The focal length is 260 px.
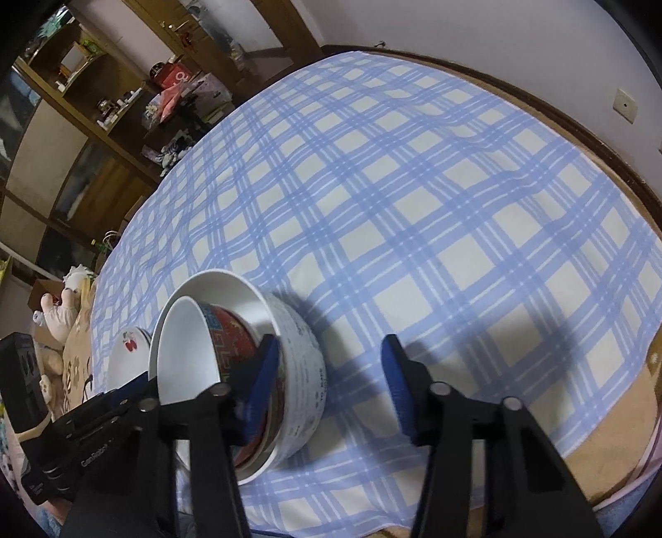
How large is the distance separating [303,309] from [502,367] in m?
0.141

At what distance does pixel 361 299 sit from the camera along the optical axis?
0.168 m

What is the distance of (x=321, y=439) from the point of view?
147 millimetres

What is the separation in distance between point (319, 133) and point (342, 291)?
0.632ft

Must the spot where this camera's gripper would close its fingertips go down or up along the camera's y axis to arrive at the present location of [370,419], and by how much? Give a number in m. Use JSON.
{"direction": "down", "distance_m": 0.055}

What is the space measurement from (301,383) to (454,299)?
101 millimetres

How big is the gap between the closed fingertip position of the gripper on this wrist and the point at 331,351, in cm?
3.9

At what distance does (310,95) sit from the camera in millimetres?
314

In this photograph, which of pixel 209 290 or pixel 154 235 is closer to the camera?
pixel 209 290

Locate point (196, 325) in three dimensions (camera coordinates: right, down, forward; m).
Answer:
(-0.096, 0.037, 0.163)

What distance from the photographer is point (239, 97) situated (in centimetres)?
154.8

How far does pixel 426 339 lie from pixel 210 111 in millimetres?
1707

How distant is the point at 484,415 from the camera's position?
0.212 feet

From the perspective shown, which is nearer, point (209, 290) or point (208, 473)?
point (208, 473)

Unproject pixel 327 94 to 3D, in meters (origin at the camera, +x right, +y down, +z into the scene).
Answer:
(-0.004, -0.255, 0.298)

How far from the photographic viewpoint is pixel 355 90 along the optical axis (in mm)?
279

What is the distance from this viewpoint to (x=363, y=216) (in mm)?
193

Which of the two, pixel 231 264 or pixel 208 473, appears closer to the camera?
pixel 208 473

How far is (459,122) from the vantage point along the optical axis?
0.200 meters

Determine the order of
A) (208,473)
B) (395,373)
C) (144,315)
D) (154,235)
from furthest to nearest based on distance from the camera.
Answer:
1. (154,235)
2. (144,315)
3. (395,373)
4. (208,473)

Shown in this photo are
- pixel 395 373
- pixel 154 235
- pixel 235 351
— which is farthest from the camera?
pixel 154 235

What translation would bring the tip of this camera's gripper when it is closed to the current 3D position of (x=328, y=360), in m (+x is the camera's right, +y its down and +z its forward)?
(-0.002, 0.021, 0.035)

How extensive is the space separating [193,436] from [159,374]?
0.143 metres

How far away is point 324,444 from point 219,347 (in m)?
0.100

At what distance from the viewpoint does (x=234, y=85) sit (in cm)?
144.9

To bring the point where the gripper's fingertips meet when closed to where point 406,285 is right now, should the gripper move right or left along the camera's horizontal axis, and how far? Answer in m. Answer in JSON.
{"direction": "right", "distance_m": 0.048}

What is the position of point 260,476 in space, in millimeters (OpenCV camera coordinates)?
(-56, 164, 152)
